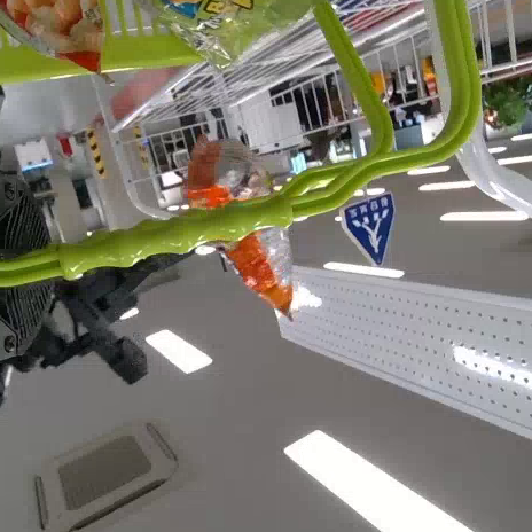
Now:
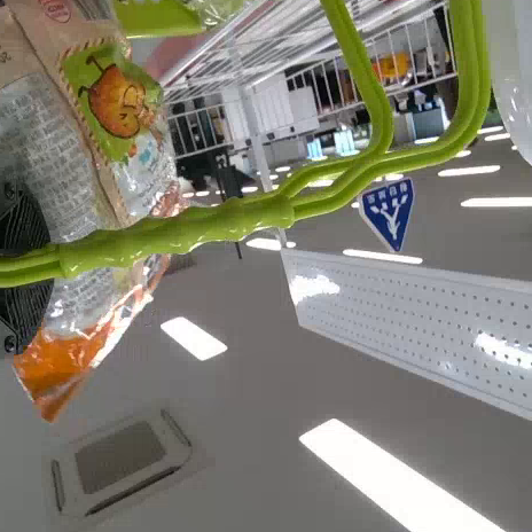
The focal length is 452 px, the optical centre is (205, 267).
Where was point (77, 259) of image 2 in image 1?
moved
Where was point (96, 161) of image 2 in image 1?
moved
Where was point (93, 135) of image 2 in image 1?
moved
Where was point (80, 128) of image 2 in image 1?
moved
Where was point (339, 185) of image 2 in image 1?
moved
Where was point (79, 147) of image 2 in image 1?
moved
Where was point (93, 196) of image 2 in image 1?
moved
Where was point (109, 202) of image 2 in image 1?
moved
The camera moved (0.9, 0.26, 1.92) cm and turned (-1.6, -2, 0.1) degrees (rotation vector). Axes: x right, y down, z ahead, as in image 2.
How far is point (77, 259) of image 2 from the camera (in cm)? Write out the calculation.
Same point in image 1: it moved, so can't triangulate
Estimated depth: about 14.3 cm
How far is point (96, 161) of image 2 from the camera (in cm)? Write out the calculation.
Same point in image 1: it moved, so can't triangulate
Estimated depth: about 19.3 cm
